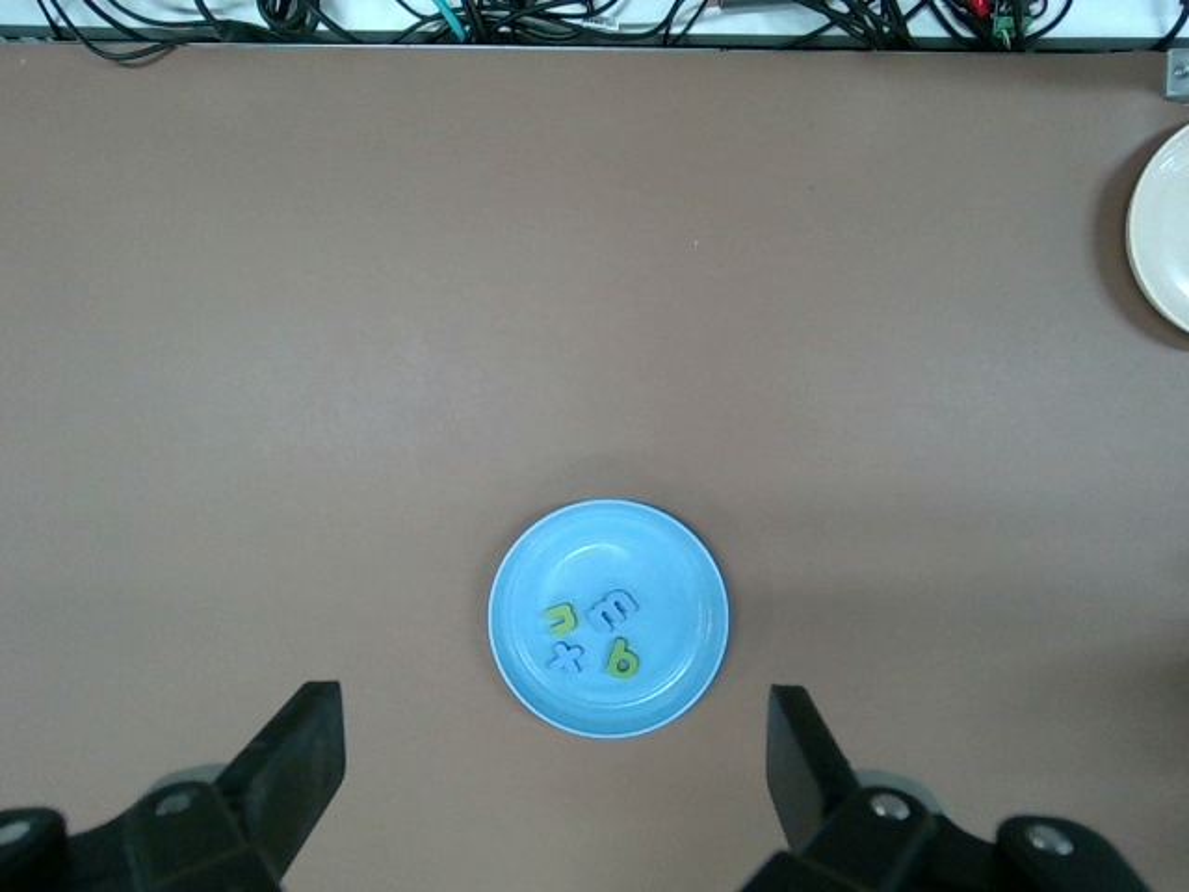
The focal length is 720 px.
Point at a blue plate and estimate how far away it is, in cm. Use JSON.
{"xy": [608, 595], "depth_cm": 61.7}
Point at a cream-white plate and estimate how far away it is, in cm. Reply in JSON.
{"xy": [1158, 214], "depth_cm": 60.9}
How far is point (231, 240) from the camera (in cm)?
62.3
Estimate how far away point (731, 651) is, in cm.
62.1
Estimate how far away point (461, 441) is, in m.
0.623
